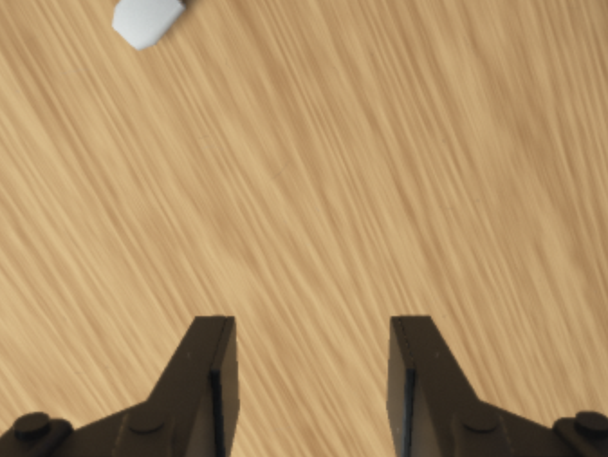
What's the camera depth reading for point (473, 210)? ~263 millimetres
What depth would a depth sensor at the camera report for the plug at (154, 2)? ~233 millimetres
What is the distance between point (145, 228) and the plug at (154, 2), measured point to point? ~88 millimetres
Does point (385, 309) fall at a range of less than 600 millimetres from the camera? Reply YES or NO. YES
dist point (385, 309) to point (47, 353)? ~153 millimetres
